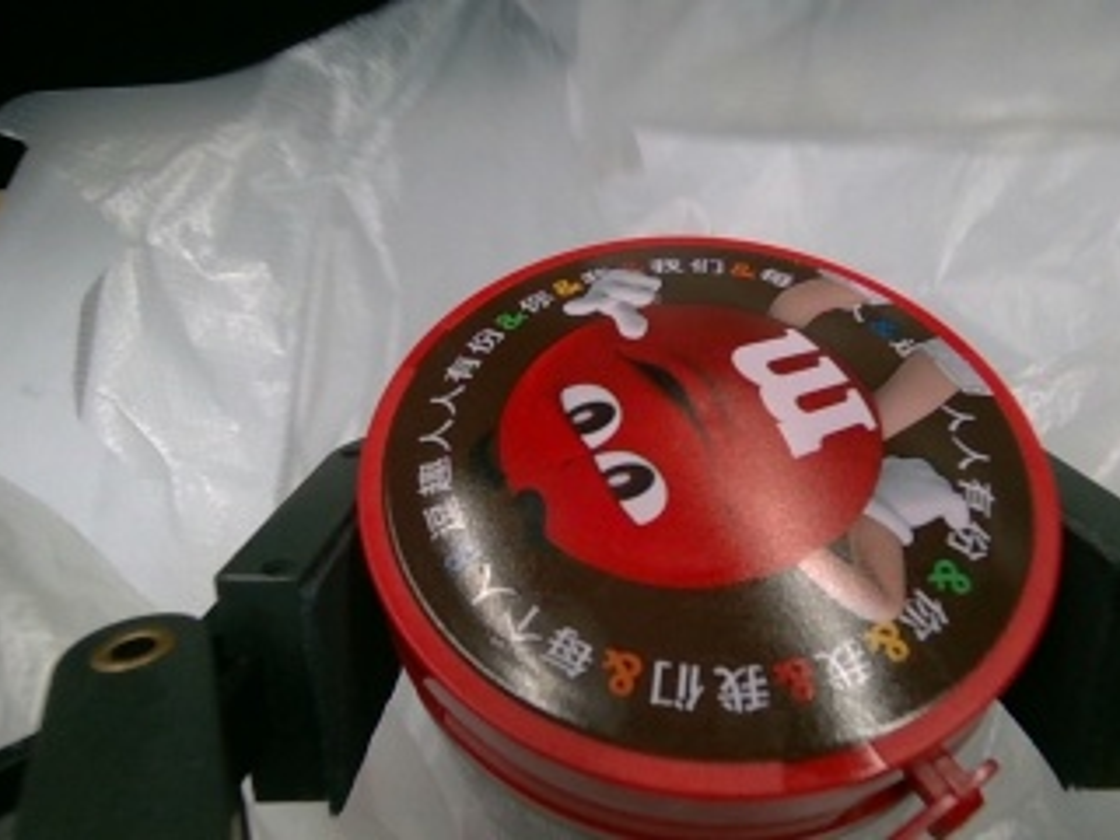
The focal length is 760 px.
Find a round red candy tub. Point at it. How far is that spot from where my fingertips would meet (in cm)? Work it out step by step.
Where the fingertips would meet: pixel (671, 478), depth ≈ 11.2 cm
Round red candy tub: pixel (712, 526), depth ≈ 6.8 cm
Ahead = object depth - fingertip depth = 6.8 - 11.2 = -4.4 cm
Right of the fingertips ≈ 0.0 cm
Down from the fingertips ≈ 0.1 cm
Distance = sqrt(ahead^2 + right^2 + down^2) = sqrt((-4.4)^2 + 0.0^2 + 0.1^2) = 4.4 cm
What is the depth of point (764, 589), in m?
0.065
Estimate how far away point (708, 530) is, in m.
0.068
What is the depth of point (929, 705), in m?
0.060
